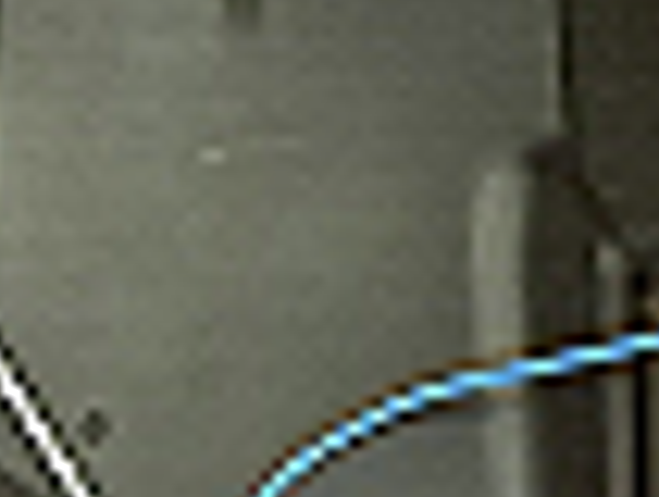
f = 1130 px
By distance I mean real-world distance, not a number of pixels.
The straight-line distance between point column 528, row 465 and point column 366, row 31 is 17.6 centimetres.
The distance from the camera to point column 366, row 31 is 44.1 centimetres.
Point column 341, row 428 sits 41.1 centimetres from the camera.
